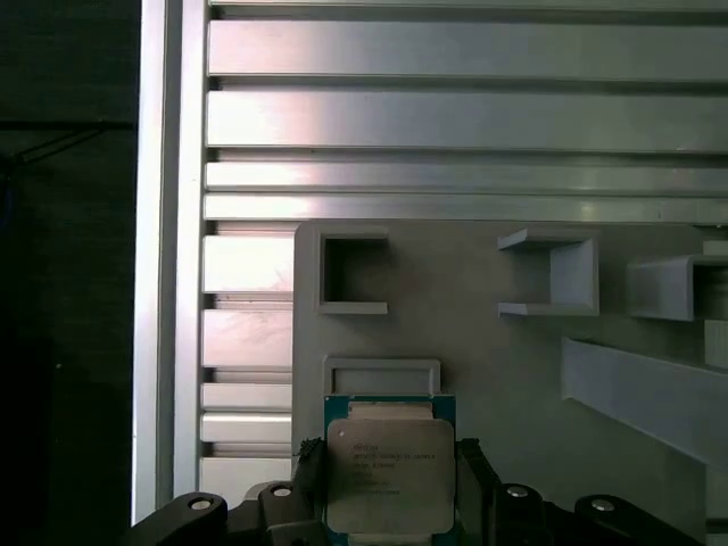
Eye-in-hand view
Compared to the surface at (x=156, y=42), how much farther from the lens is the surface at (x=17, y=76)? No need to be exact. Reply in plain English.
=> The surface at (x=17, y=76) is farther from the camera than the surface at (x=156, y=42) by 86 cm.
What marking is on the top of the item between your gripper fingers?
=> Small lines of engraved text
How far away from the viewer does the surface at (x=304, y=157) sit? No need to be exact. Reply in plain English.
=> The distance from the camera to the surface at (x=304, y=157) is 25 cm.
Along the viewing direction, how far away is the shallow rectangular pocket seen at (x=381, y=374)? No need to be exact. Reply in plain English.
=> The depth of the shallow rectangular pocket seen at (x=381, y=374) is 23 cm.
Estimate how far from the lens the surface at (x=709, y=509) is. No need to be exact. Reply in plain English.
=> From where the picture was taken, the surface at (x=709, y=509) is about 24 cm away.
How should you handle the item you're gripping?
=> Gently by its edges, without touching the contacts
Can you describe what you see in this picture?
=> My gripper is holding a computer processor over a grey fixture plate with raised brackets, which sits on a slotted metal surface.
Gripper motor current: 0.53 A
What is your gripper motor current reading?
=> My gripper motor current reads 0.53 A.
